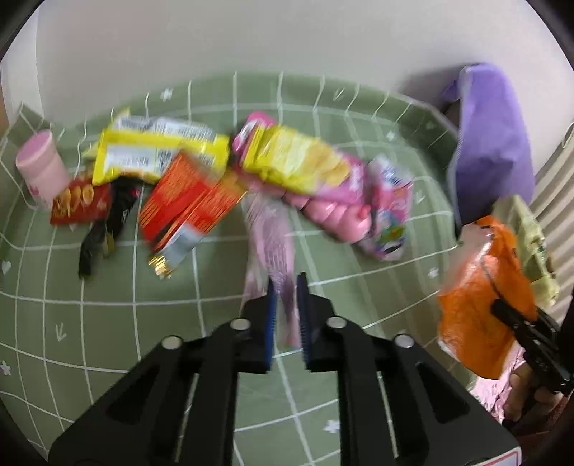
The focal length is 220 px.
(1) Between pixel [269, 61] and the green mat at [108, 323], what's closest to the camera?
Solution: the green mat at [108, 323]
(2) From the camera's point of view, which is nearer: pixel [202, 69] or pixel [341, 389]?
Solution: pixel [341, 389]
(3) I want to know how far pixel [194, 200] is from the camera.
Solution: about 14.2 cm
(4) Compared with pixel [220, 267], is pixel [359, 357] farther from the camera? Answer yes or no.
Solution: no
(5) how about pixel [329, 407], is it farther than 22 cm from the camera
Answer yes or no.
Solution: no
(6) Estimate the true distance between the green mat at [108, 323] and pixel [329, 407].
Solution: about 17.4 cm
